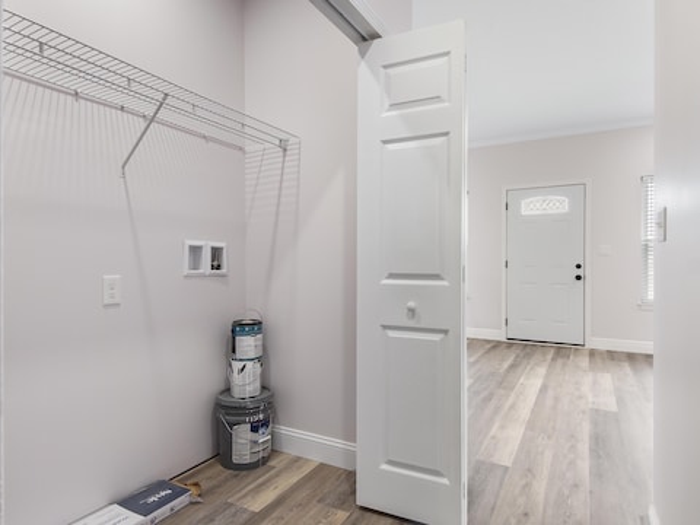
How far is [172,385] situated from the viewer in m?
2.09

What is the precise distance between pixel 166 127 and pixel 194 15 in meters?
0.65

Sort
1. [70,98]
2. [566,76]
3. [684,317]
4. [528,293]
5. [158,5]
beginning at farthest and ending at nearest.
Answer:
1. [528,293]
2. [566,76]
3. [158,5]
4. [70,98]
5. [684,317]

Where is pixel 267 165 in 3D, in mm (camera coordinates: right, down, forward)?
(-478, -561, 2466)

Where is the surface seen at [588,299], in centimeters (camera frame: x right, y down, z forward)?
(289, 45, 528)

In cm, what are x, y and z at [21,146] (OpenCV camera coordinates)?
(-119, -42, 152)

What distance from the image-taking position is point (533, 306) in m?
5.61

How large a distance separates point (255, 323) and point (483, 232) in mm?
4336

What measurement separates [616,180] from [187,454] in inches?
208

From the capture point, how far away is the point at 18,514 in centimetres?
149

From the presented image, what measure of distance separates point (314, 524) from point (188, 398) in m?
0.87

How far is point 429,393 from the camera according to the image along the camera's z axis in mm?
1798

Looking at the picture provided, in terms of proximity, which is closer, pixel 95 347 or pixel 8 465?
pixel 8 465

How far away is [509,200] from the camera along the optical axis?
18.8 feet

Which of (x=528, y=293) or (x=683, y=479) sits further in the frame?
(x=528, y=293)

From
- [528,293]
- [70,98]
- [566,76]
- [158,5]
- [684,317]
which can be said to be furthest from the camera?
[528,293]

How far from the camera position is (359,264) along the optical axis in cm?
194

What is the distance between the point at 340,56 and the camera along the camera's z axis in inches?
90.1

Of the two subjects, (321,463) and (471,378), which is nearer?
(321,463)

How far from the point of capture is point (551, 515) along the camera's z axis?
1.90 m

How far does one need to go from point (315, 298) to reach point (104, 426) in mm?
1136

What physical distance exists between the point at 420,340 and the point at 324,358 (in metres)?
0.70

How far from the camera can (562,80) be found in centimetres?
390
